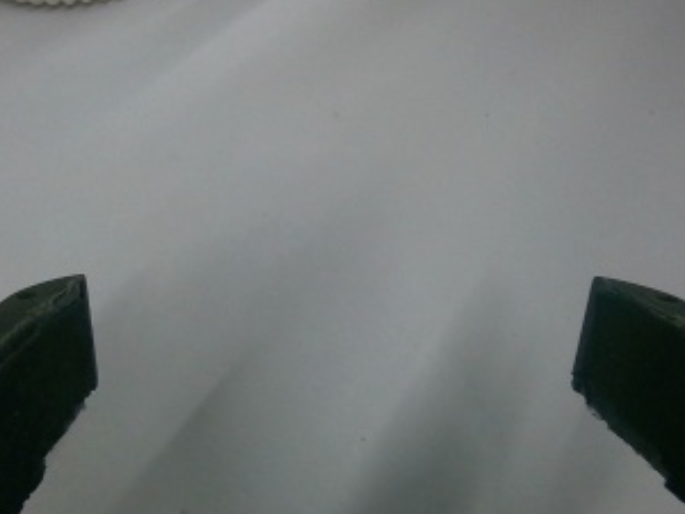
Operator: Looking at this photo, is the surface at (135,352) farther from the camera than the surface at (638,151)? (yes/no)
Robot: no
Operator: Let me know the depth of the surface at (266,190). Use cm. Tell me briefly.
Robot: Approximately 15.9 cm.
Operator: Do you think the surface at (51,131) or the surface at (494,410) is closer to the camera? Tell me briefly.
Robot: It looks like the surface at (494,410) is nearer.
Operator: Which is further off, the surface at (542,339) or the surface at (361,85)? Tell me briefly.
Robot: Looks like the surface at (361,85).
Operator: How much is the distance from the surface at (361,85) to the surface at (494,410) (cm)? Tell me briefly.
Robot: It's about 12.4 cm.
